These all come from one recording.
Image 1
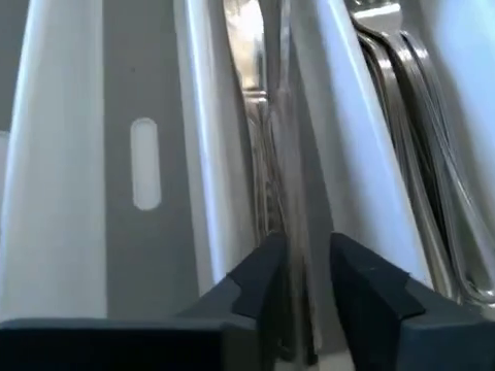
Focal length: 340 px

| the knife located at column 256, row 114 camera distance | 13.7 cm |
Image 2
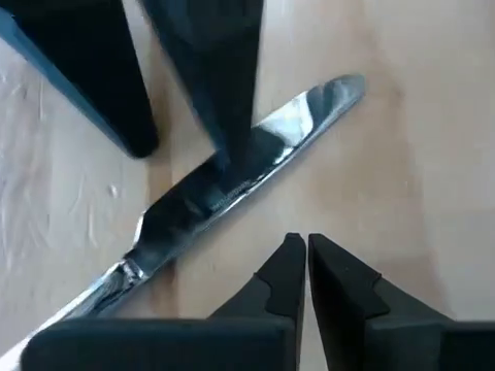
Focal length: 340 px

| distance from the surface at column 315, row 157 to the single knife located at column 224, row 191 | 3.7 cm |
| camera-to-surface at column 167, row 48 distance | 9.4 cm |
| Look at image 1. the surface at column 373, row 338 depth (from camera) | 6.6 cm |
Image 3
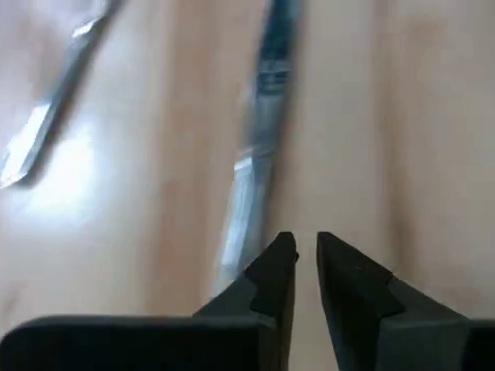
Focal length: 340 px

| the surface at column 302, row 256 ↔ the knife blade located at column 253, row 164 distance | 4.8 cm |
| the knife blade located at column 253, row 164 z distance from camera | 15.6 cm |
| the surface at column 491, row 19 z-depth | 13.7 cm |
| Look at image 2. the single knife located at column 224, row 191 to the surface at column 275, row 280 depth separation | 5.2 cm |
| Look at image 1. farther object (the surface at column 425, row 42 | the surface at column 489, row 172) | the surface at column 425, row 42 |
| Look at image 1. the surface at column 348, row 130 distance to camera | 12.2 cm |
